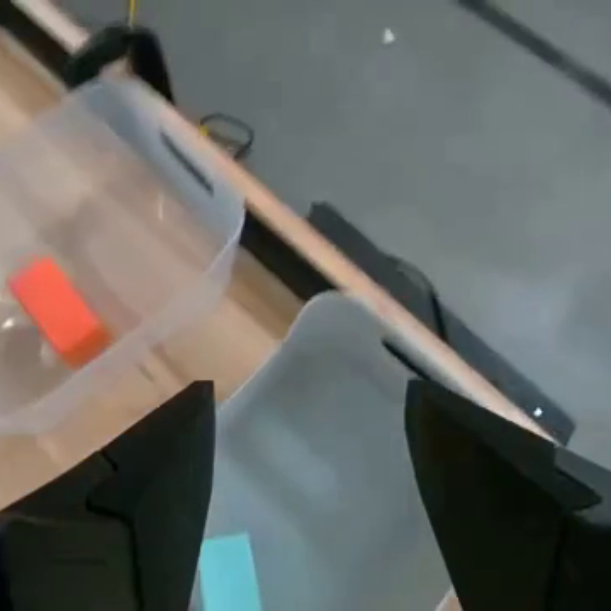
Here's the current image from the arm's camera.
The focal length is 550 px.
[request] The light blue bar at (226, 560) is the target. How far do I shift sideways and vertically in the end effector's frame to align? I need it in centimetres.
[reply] 3.2 cm to the left and 17.4 cm down
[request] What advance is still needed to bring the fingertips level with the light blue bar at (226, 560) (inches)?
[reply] 5.1 in
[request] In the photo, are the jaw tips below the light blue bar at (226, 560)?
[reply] no
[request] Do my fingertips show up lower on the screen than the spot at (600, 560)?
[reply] no
